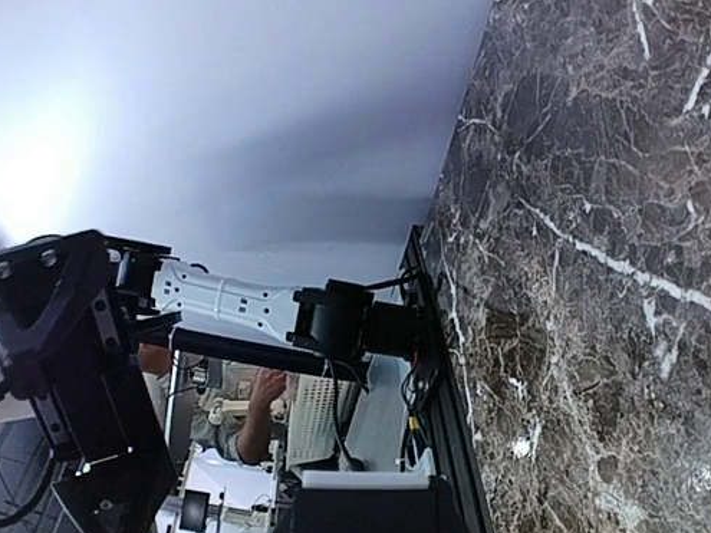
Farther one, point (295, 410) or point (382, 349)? Point (295, 410).
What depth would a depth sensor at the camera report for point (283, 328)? 54 centimetres.
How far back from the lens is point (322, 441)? 105 centimetres.
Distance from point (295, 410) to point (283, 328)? 52 centimetres.
